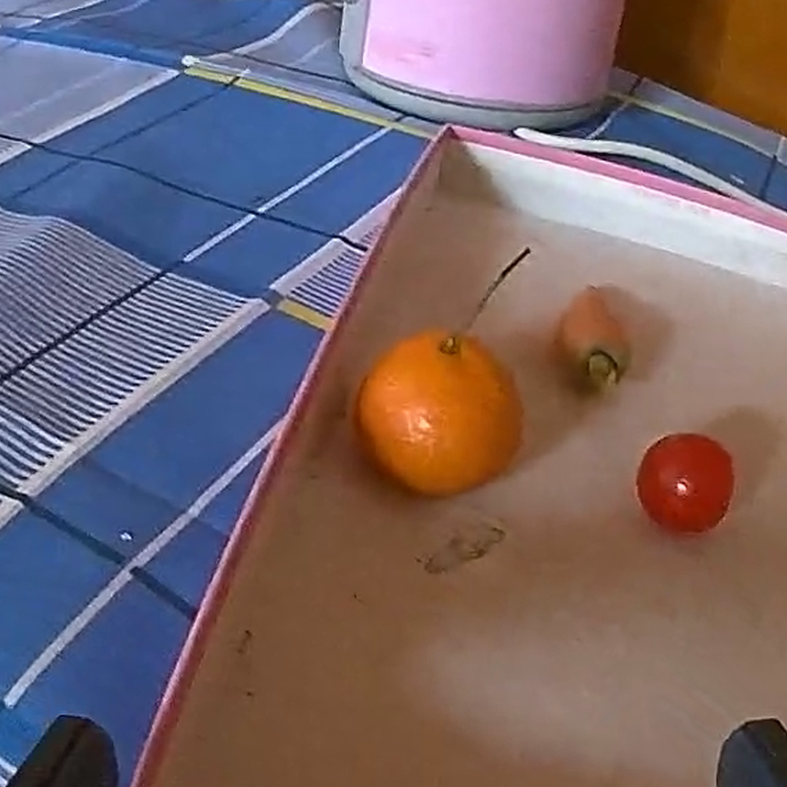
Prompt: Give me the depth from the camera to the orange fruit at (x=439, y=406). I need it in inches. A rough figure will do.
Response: 7 inches.

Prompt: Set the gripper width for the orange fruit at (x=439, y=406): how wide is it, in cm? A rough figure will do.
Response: 4 centimeters.

